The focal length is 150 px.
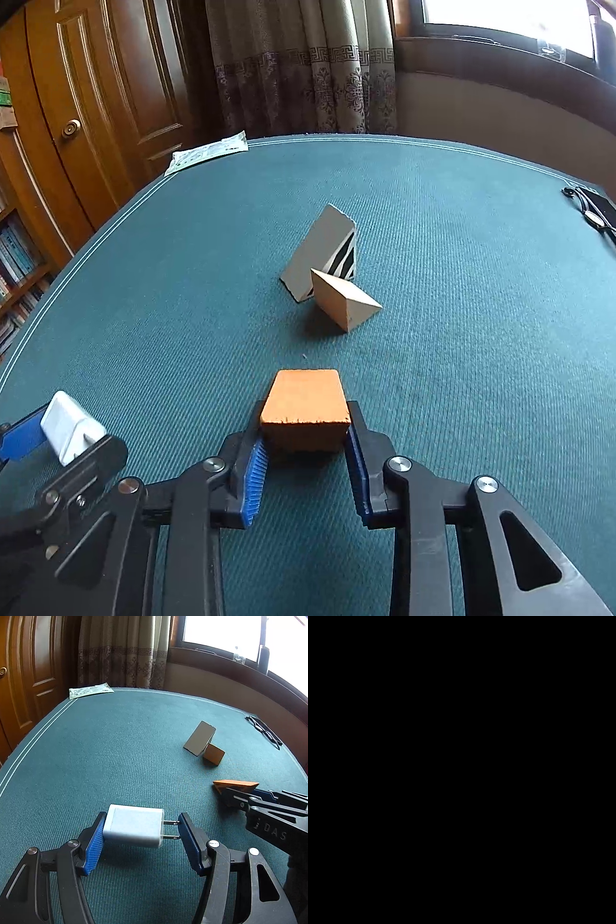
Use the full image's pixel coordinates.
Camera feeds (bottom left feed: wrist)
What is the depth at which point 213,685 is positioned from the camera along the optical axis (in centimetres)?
67.2

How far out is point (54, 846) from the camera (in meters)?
0.097

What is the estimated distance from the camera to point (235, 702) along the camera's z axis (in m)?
0.650

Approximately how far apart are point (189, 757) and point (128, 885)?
18.7cm

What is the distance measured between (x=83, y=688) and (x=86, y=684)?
52.5 cm

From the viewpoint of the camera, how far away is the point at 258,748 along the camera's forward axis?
293 mm

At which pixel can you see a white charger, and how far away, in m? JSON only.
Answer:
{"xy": [134, 825], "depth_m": 0.097}

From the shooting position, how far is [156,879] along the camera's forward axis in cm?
9.6

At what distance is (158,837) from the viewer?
93 mm

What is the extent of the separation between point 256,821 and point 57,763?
0.231 meters

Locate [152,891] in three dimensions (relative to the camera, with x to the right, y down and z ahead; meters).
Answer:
(0.001, 0.099, 0.088)

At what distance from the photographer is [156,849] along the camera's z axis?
0.117m

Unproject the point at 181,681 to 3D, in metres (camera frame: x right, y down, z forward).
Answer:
(0.176, -0.540, 0.757)

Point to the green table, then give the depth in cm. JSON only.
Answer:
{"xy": [95, 749], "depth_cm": 20.0}

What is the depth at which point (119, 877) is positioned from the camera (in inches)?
3.66

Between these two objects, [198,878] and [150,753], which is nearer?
[198,878]

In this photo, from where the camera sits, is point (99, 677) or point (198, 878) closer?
point (198, 878)

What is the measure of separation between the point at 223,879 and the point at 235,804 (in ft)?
0.335

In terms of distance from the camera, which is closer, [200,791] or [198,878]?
[198,878]
